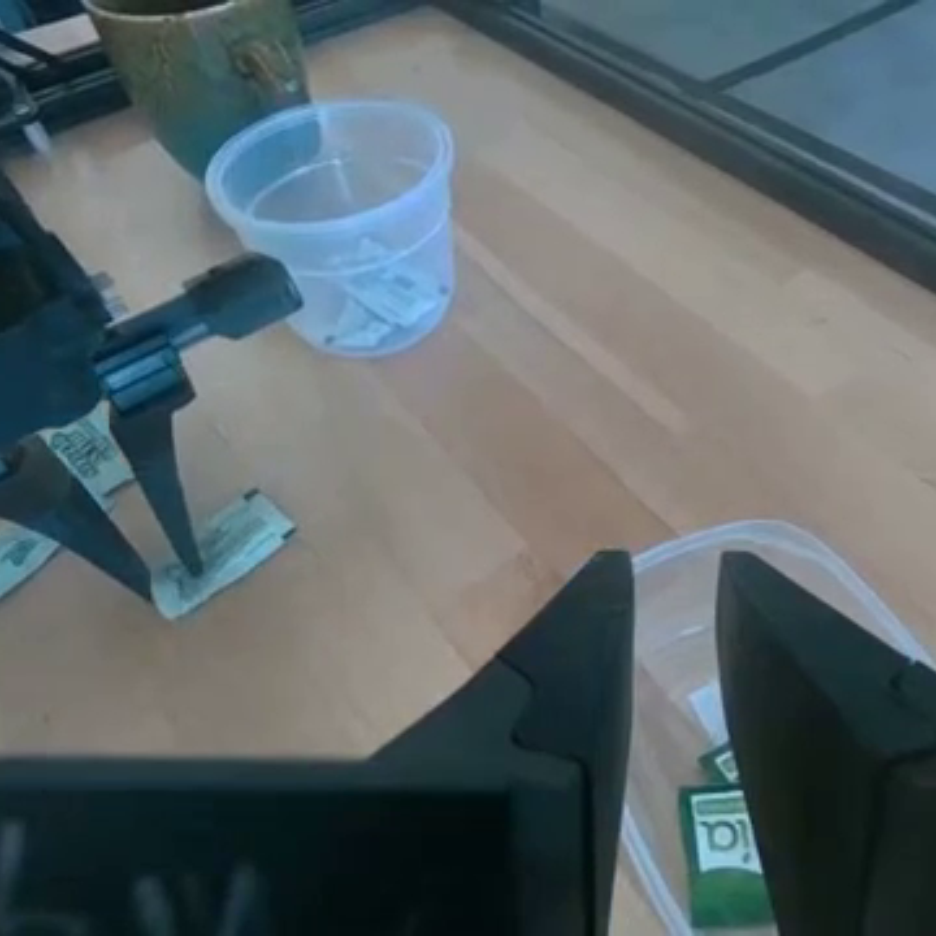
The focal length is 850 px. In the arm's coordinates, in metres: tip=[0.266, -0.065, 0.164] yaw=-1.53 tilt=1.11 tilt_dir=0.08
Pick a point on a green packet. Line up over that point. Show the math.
Green packet: at (724, 838)
Where the gripper would land: below the picture
Gap right in the picture ~ 0.018 m
Gap up in the picture ~ 0.030 m
Picture right, in the arm's axes = (cos(yaw), sin(yaw)) = (cos(-1.53), sin(-1.53)) = (0.041, -0.999)
Picture up, in the arm's axes = (-sin(yaw), cos(yaw)) = (0.999, 0.041)
Move = gap right * picture right + gap up * picture up = 0.018 * (0.041, -0.999) + 0.030 * (0.999, 0.041) = (0.031, -0.017) m
Goal = tip + move = (0.266, -0.065) + (0.031, -0.017) = (0.297, -0.082) m
Distance to move = sqrt(0.031**2 + (-0.017)**2) = 0.035 m
Lined up to begin with (within 0.02 m)? 0.035 >= 0.02, so no
